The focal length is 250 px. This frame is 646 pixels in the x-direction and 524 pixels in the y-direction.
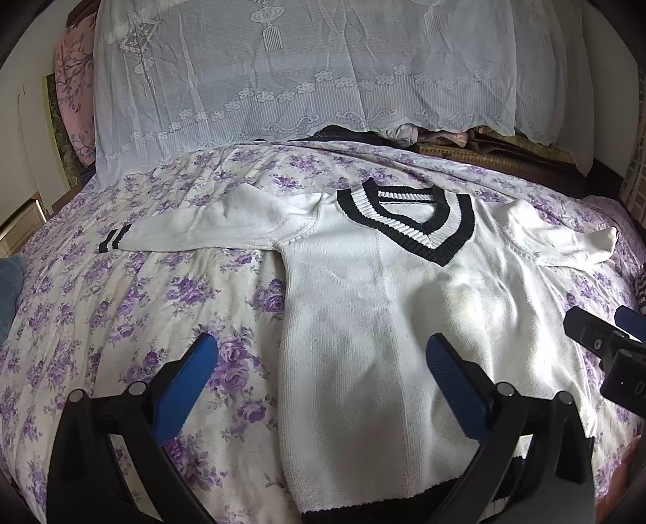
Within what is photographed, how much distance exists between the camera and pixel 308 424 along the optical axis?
0.145m

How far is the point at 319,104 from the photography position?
620 millimetres

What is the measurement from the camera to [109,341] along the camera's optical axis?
0.178 meters

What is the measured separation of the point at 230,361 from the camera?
18.6 centimetres

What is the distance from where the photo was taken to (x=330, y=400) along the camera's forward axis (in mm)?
157

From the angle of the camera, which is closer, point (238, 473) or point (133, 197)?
point (238, 473)

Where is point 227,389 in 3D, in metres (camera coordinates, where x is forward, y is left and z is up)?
(0.167, 0.074, -0.098)

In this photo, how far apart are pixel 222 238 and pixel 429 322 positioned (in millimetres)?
255

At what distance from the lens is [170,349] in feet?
0.588

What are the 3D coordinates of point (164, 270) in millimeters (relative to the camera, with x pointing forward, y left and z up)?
(262, 191, -10)

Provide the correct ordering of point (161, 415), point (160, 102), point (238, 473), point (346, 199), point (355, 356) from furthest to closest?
point (160, 102) → point (346, 199) → point (355, 356) → point (238, 473) → point (161, 415)

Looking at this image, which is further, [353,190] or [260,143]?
[260,143]

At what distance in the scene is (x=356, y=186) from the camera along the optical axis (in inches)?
16.51

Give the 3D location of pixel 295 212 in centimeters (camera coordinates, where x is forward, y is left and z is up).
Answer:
(34.5, 3.8, 6.9)

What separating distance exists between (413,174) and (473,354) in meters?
0.399

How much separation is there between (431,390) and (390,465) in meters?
0.061

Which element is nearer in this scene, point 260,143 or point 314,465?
point 314,465

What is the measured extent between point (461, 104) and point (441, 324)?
643 millimetres

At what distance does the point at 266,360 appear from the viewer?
0.193 metres

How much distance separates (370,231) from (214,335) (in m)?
0.221

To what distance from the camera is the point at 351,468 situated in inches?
4.65

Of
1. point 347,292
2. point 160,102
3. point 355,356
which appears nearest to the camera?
point 355,356

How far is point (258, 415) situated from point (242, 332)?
0.078 metres
